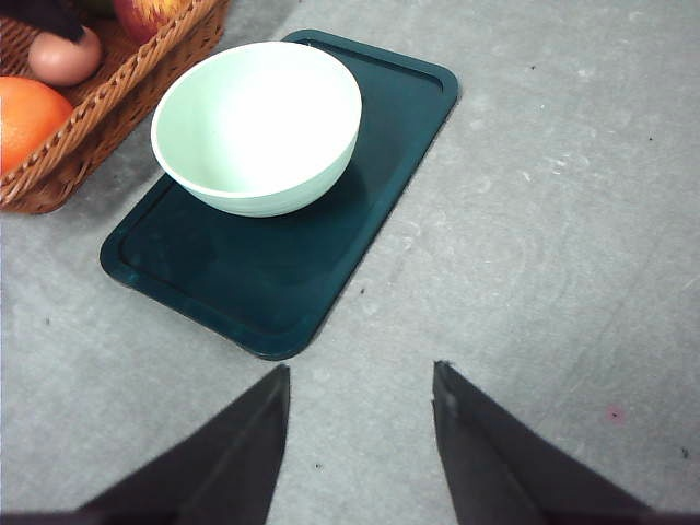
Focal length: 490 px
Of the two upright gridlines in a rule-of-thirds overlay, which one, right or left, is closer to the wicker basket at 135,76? left
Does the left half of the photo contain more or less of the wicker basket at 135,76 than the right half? more
